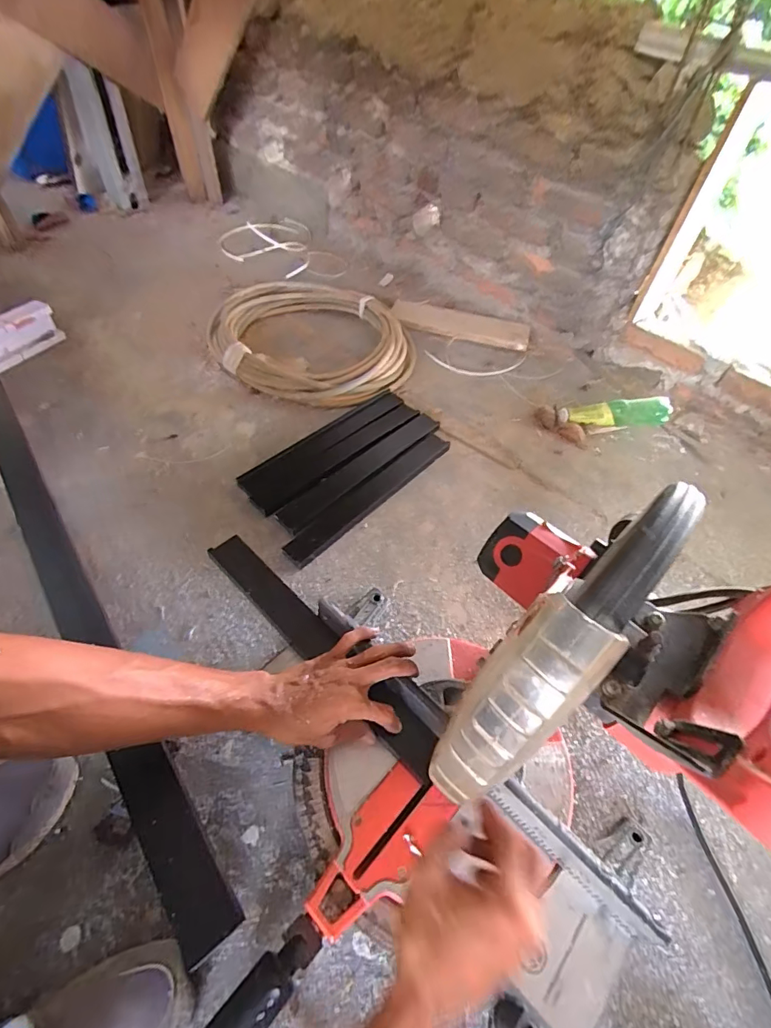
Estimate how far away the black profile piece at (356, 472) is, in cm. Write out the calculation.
Opposite edges: (283, 525), (428, 417)
Physical size: about 33.0 cm
Size in the image = sqrt((428 - 283)^2 + (525 - 417)^2) = 181 px
Focal length: about 460 px
Depth = focal length * physical size / size in the image = 460 * 33.0 / 181 = 83.9 cm
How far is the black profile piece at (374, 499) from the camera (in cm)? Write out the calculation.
Opposite edges: (289, 559), (440, 437)
Physical size: about 34.9 cm
Size in the image = sqrt((440 - 289)^2 + (559 - 437)^2) = 194 px
Depth = focal length * physical size / size in the image = 460 * 34.9 / 194 = 82.8 cm
